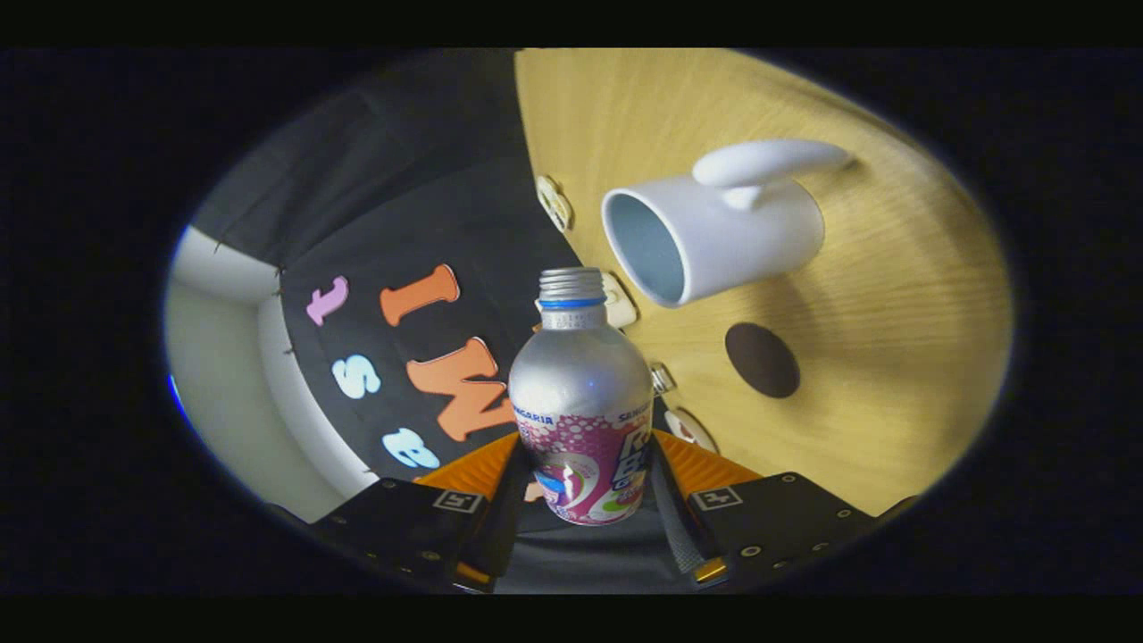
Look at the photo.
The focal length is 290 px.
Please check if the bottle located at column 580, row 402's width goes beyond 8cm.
No
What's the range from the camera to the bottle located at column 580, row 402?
About 10.0cm
